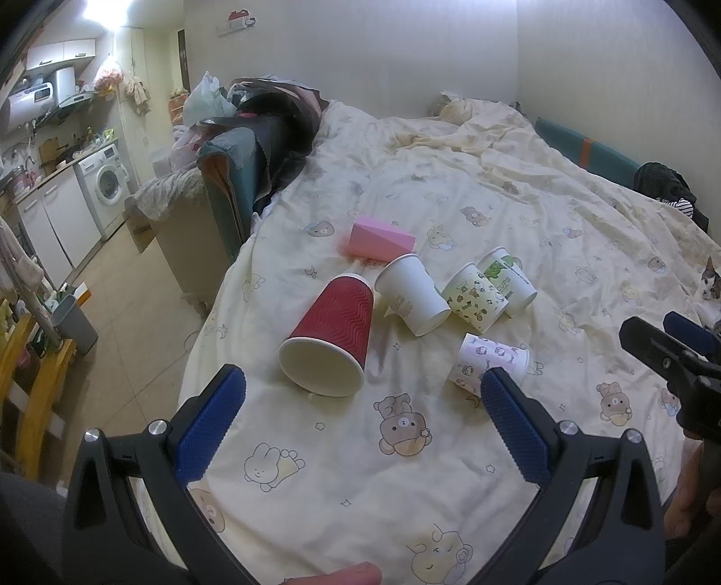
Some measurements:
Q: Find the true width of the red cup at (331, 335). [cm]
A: 7.4 centimeters
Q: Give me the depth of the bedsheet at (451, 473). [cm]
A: 20.2 centimeters
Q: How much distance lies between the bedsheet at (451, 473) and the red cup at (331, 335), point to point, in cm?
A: 17.0 centimeters
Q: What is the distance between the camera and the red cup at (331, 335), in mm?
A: 242 millimeters
